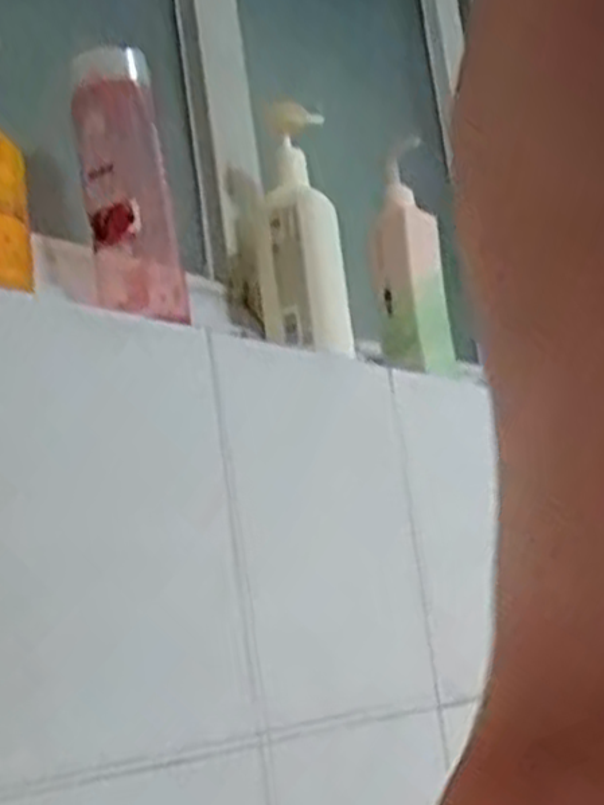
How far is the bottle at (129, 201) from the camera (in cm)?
74.1
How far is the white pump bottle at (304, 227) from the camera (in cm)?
87.8
